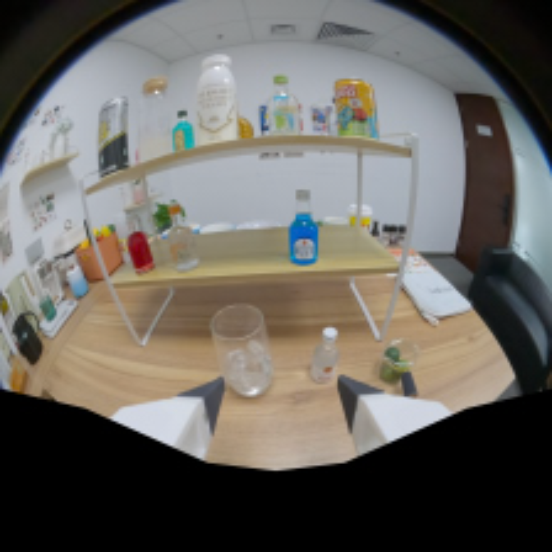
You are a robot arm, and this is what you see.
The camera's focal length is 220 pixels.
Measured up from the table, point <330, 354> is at 0.067 m.
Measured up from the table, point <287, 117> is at 0.354 m.
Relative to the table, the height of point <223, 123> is 0.353 m.
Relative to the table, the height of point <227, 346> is 0.127 m.
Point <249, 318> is 0.118 m above the table.
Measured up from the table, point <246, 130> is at 0.358 m.
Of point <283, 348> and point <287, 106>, point <287, 106> is higher.
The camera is 0.299 m above the table.
